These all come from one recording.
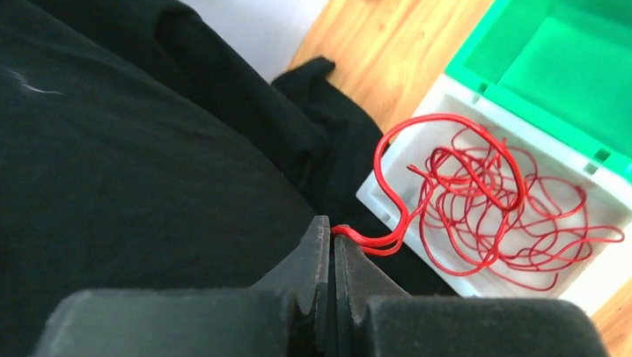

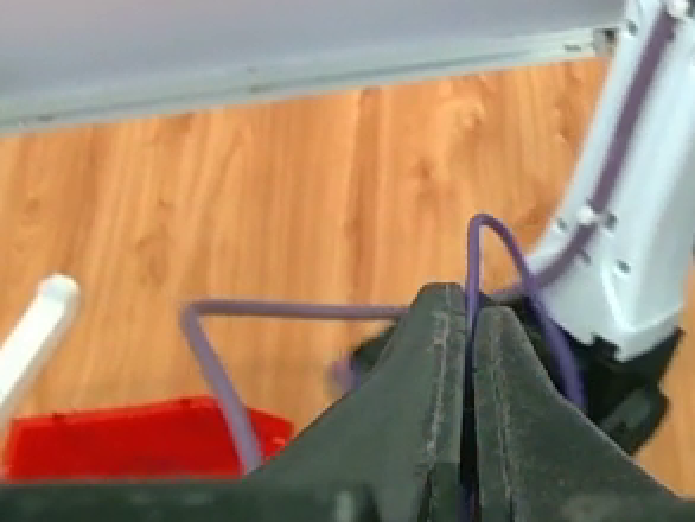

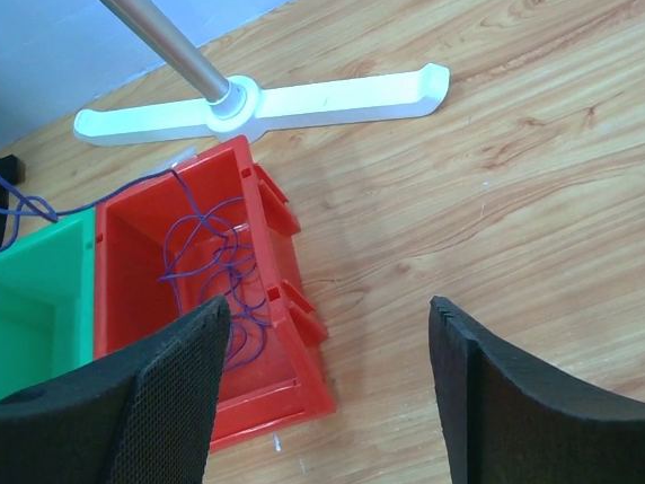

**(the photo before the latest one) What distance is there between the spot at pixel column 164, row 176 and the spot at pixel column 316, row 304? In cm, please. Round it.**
20cm

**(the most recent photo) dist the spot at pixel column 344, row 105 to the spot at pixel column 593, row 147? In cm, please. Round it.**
18cm

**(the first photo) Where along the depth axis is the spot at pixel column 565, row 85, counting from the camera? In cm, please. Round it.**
30cm

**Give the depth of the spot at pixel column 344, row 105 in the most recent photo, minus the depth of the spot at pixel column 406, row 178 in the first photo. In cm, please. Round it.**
6cm

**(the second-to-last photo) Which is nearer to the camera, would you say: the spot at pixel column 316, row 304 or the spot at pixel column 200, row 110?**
The spot at pixel column 316, row 304

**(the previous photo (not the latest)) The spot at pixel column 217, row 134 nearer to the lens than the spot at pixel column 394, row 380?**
Nope

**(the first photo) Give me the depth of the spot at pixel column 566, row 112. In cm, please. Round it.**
30cm

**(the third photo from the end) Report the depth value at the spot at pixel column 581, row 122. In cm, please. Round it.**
29cm

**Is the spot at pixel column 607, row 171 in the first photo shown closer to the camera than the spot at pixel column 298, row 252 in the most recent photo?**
Yep

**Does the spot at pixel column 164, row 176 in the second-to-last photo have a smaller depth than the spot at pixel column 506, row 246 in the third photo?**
Nope

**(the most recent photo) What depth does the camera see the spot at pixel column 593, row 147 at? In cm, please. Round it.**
31cm

